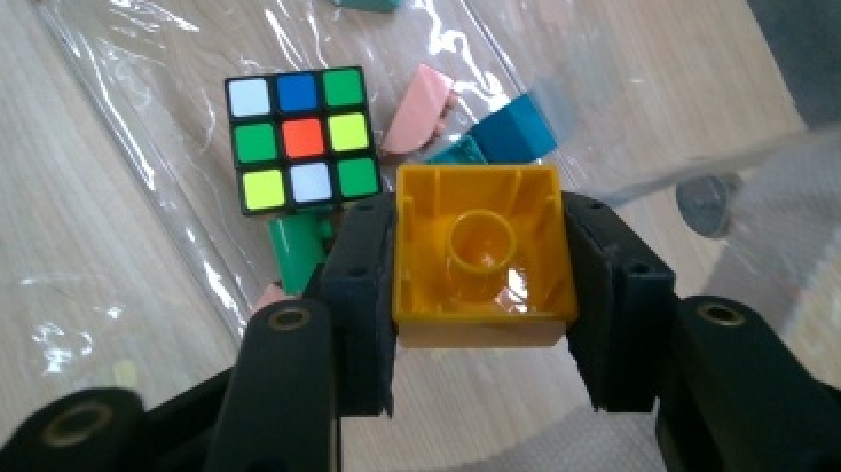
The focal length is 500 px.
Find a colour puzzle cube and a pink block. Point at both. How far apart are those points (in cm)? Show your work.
Colour puzzle cube: pixel (303, 138), depth ≈ 19.9 cm
Pink block: pixel (415, 106), depth ≈ 23.6 cm
Gap across the image ≈ 4.7 cm
Depth gap = 23.6 − 19.9 = 3.7 cm
Total distance = √(gap across the image² + depth gap²) = √(4.7² + 3.7²) = 6.0 cm
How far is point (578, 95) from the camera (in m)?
0.290
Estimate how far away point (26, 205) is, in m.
0.227
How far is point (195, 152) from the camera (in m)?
0.244
